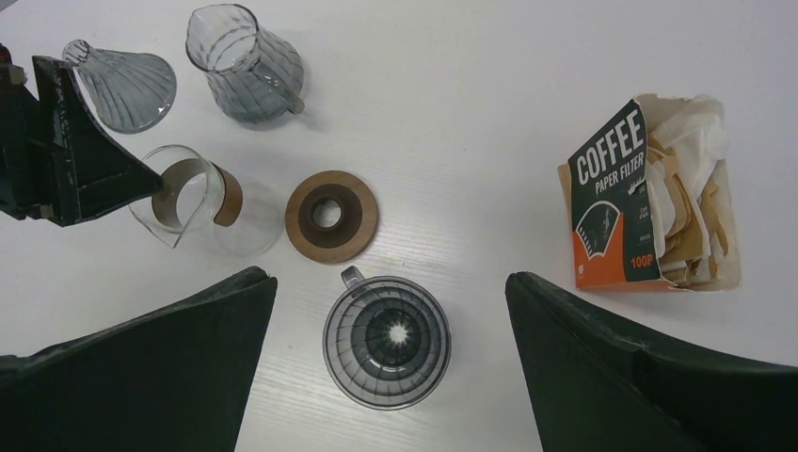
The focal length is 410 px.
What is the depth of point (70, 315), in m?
0.458
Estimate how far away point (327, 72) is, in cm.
47.7
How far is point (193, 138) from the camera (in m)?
0.483
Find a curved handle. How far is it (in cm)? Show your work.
Location: (280, 88)
Edge pixels: (256, 63), (301, 111)
Apparent size = √((301 - 256)² + (111 - 63)²) = 66 px
True size ≈ 6.5 cm
Distance = focal length × true size / apparent size = 410 × 6.5 / 66 = 40.4 cm
